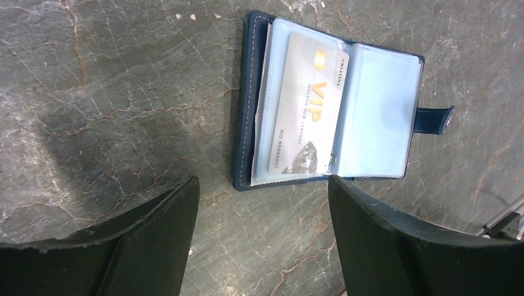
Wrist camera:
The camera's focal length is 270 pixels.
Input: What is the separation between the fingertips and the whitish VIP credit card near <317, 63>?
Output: The whitish VIP credit card near <317, 63> is 8.3 cm away.
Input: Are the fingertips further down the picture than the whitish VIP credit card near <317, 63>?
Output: Yes.
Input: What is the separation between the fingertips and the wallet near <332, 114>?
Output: The wallet near <332, 114> is 7.3 cm away.
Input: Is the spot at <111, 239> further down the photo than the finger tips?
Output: Yes.
